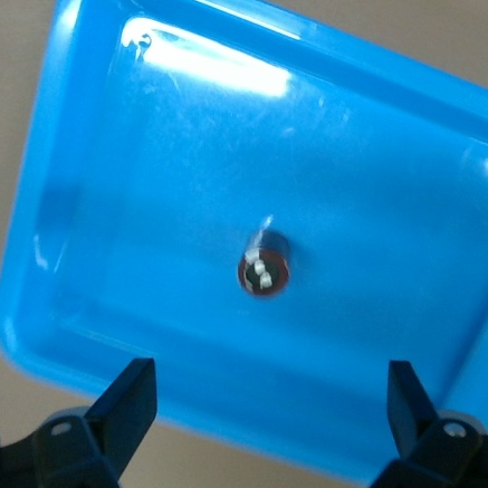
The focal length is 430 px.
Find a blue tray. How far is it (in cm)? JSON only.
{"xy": [447, 214], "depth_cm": 27.8}
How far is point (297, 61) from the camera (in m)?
0.25
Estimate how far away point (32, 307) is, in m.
0.28
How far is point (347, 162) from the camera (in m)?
0.27
